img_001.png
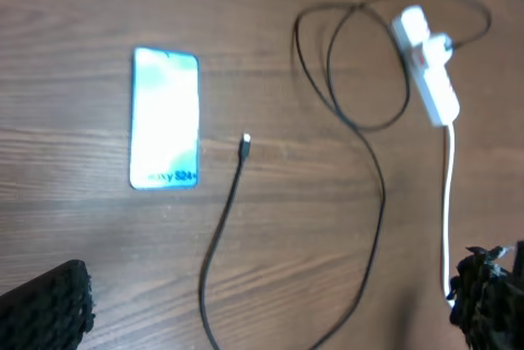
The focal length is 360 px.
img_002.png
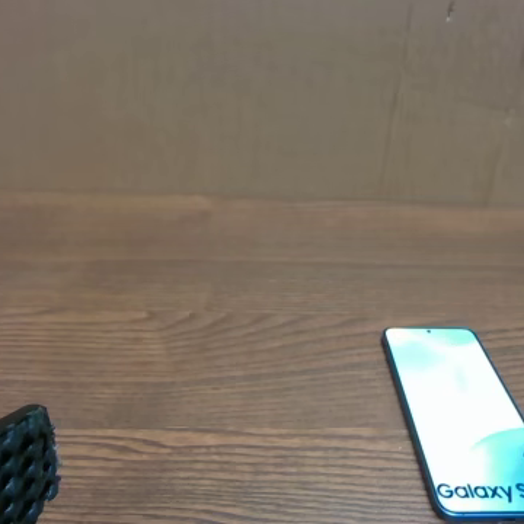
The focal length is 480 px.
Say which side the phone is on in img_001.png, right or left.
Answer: left
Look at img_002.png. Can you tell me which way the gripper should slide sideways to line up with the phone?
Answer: right
